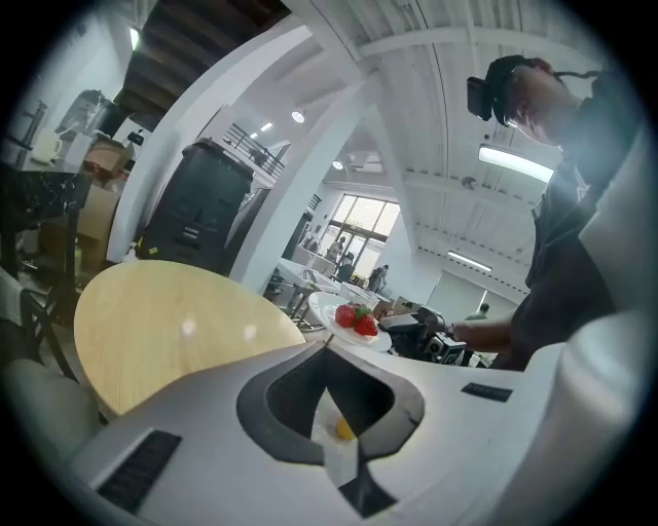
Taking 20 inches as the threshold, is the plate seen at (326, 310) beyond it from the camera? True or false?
False.
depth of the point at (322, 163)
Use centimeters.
The depth is 97.1 centimeters.
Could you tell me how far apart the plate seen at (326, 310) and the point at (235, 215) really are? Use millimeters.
Somewhere around 1153 millimeters.
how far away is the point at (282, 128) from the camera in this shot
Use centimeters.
Around 431.6 centimeters.
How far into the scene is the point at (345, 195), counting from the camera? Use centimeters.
About 550.9 centimeters from the camera.
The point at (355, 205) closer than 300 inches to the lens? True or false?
True.
